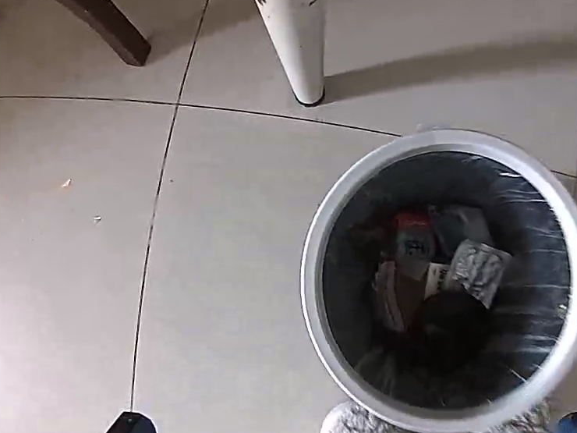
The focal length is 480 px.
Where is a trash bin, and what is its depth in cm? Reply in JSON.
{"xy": [543, 306], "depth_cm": 42.5}
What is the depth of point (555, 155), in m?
0.636
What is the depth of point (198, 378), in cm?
62.2
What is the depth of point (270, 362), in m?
0.625
